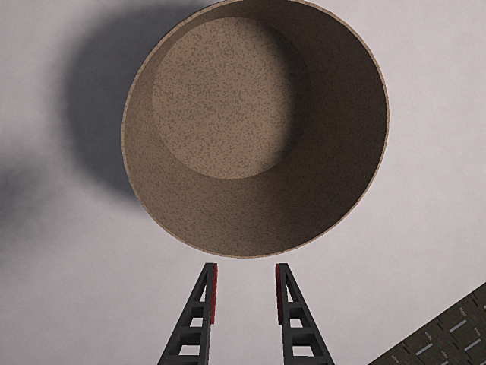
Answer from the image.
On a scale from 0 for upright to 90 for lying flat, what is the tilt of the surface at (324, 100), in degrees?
about 12 deg
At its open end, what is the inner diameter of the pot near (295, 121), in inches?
about 6 in
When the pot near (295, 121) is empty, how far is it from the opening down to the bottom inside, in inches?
about 4 in
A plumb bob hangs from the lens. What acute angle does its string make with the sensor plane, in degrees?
about 63 deg
